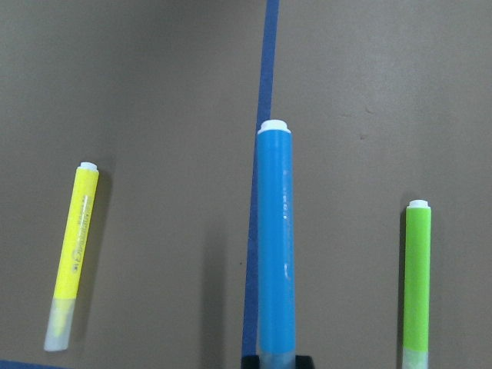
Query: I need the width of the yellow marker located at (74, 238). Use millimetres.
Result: 16 millimetres.
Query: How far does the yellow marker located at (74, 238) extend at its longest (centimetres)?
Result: 13.5 centimetres.
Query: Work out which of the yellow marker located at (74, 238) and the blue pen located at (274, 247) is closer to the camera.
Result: The blue pen.
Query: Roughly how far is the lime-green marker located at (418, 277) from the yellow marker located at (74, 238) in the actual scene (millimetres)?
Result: 239 millimetres.
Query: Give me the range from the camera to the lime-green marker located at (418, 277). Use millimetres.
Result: 233 millimetres.
